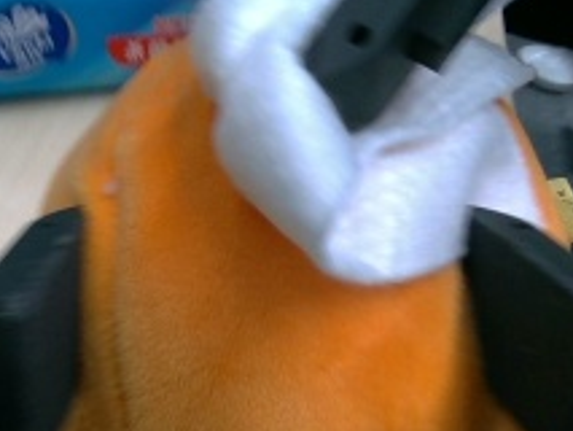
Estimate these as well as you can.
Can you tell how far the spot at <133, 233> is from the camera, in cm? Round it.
That's 8 cm.
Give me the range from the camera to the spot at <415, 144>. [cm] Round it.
Its depth is about 9 cm.
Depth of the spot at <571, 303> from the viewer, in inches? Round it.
Around 3 in.
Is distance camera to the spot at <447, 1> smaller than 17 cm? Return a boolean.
True
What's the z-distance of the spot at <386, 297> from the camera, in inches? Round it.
Roughly 3 in from the viewpoint.
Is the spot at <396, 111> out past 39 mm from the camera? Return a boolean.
True
